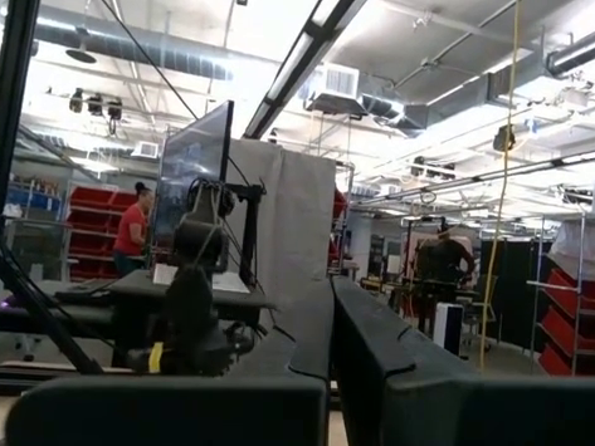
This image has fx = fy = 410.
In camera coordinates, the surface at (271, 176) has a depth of 248 centimeters.
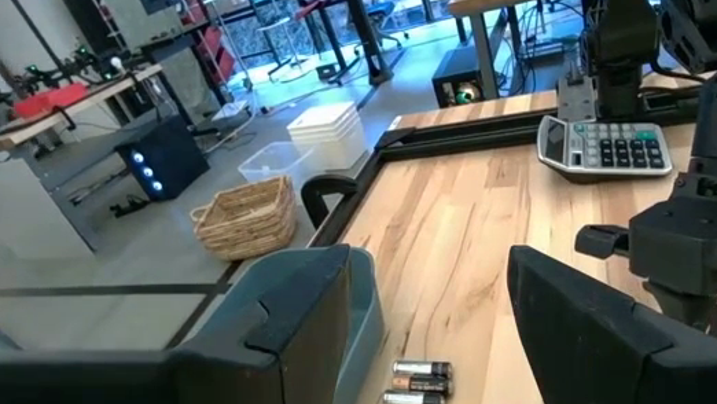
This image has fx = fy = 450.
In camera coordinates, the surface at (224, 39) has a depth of 501 centimeters.
